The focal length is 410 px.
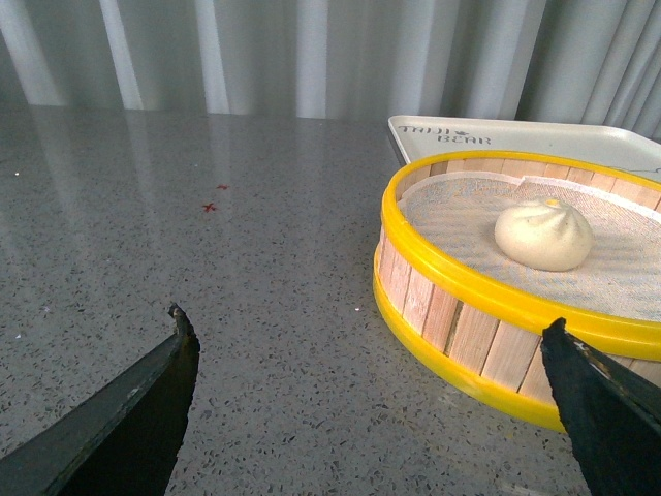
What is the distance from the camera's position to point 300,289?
282 millimetres

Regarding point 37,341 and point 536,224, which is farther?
point 536,224

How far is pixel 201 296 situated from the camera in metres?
0.27

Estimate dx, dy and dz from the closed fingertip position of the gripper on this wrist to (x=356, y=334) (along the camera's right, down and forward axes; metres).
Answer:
(0.007, 0.027, 0.146)

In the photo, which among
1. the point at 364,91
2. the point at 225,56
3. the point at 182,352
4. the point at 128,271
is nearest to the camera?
the point at 182,352

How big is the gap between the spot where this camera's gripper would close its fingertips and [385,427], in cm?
11.3

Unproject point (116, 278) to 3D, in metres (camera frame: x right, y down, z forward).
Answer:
(-0.149, 0.017, 0.285)

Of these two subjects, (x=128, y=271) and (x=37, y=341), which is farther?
(x=128, y=271)

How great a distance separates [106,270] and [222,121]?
416mm

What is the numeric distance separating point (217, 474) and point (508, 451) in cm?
13.0

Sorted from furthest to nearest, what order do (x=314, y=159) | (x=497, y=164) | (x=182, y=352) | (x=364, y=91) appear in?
(x=364, y=91) > (x=314, y=159) > (x=497, y=164) > (x=182, y=352)

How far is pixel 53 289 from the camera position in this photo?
0.27 meters

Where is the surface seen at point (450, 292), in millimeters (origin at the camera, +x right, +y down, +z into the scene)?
(57, 18, 196)

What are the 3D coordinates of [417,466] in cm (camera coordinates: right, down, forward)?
(3.8, 9.3, 17.9)

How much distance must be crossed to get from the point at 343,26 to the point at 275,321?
0.52 m

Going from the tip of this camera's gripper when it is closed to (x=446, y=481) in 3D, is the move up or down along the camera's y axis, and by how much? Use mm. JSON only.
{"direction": "down", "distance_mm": 75}

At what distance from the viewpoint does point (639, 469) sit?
0.07 m

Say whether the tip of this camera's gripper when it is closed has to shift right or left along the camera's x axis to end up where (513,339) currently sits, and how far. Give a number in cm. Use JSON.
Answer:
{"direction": "right", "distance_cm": 7.4}

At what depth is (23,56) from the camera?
2.051 ft

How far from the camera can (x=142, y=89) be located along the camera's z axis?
0.65 meters

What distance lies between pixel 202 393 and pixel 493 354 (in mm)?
143

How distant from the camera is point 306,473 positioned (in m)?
0.17

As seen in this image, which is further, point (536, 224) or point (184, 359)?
point (536, 224)

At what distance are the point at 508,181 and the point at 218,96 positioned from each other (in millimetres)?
502

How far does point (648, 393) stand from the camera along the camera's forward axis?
0.245ft

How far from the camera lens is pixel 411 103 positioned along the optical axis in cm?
66.9

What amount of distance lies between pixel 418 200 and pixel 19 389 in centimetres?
27.3
